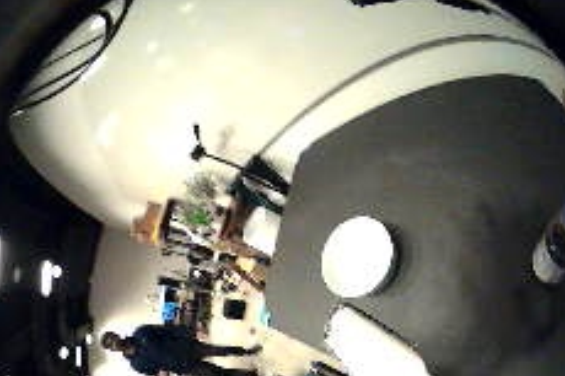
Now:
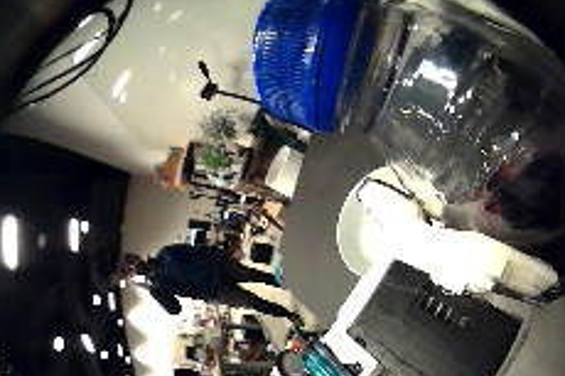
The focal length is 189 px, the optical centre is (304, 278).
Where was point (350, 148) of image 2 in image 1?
[323, 209]
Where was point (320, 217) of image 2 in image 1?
[303, 263]
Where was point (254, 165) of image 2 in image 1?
[233, 224]
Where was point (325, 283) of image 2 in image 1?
[314, 314]
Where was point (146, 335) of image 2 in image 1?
out of view
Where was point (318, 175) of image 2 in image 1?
[297, 231]
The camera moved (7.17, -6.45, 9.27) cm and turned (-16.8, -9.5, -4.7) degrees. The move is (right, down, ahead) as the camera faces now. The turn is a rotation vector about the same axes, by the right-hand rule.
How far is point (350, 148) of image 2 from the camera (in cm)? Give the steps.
In image 1: (323, 209)
Lens distortion: too large to triangulate
Estimated depth ≈ 43.5 cm
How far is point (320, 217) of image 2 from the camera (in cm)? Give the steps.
In image 1: (303, 263)
Lens distortion: small
Corrected for the turn = (303, 263) rotated by (16.8, 9.5, 4.7) degrees = (340, 205)
Disparity in x = 340 - 320 = 20 px
Pixels from centre = 340 - 304 = 36 px
Depth = (focal length * move right - pixels from centre * move ahead) / disparity = (189 * 7.17 - 36 * 9.27) / 20 = (1355.13 - 333.72) / 20 = 1021.41 / 20 = 51.1 cm
